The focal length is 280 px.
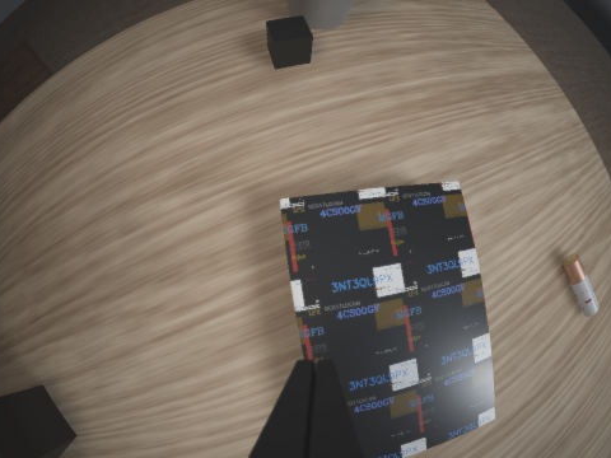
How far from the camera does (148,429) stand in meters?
0.155

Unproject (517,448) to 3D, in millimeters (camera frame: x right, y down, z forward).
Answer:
(194, 215, 150)

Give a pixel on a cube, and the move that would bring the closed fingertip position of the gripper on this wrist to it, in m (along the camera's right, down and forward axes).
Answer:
(289, 41), offset (-0.020, -0.202, 0.104)

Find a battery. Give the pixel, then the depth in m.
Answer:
(581, 285), 0.170 m

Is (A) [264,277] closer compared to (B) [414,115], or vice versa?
(A) [264,277]

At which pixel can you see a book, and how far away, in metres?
(393,311), 0.150 metres

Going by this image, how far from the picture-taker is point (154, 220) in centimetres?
19.1

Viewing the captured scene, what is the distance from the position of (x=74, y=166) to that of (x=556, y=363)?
1.655 feet

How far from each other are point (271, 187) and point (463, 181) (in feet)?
0.516

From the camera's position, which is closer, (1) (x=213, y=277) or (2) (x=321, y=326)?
(2) (x=321, y=326)

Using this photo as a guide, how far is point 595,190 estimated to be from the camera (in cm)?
21.4

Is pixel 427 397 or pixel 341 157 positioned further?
pixel 341 157

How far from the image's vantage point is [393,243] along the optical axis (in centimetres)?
15.9

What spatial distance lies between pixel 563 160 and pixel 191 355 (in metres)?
0.420

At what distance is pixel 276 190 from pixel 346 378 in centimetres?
13.3

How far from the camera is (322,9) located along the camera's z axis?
0.208 meters

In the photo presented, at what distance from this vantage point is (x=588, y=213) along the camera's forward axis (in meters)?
0.206

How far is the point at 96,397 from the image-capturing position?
0.157m

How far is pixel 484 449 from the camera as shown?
0.501 ft

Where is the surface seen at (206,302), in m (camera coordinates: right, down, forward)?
(-0.069, 0.050, 0.180)
